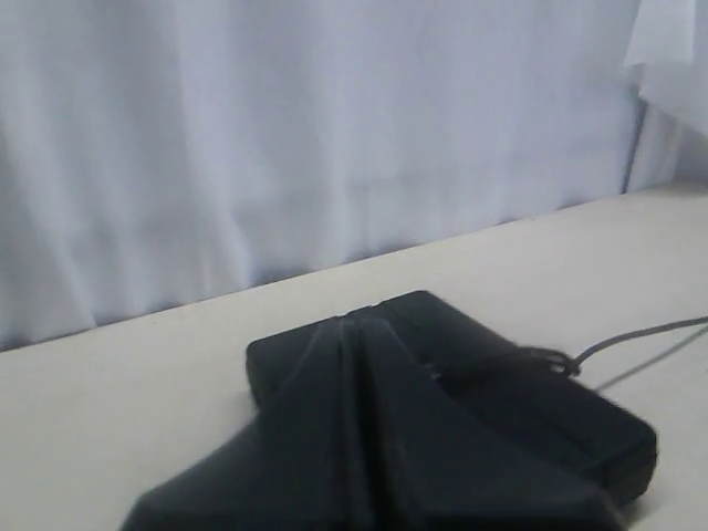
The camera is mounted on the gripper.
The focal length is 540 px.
Operator: How far does the spot at pixel (626, 507) lie from the point of view of this shot?
Robot: 39.1 cm
Operator: How far does the spot at pixel (602, 365) lie from the point of view of this shot?
Robot: 55.3 cm
Operator: How far does the spot at pixel (252, 305) lie from the point of view of this shot?
Robot: 68.4 cm
Operator: How far does the spot at pixel (584, 500) lie from the point of view of this shot?
Robot: 5.2 cm
Operator: How far does the spot at pixel (126, 58) lie from the point of view of this shot?
Robot: 56.7 cm
Operator: How far does the spot at pixel (388, 80) lie from the point of view of this shot?
Robot: 73.1 cm
Operator: The spot at pixel (520, 127) is how far from the camera?
Robot: 88.3 cm
Operator: What distance is there between the spot at pixel (388, 80) and the spot at pixel (584, 500)?
Robot: 72.1 cm
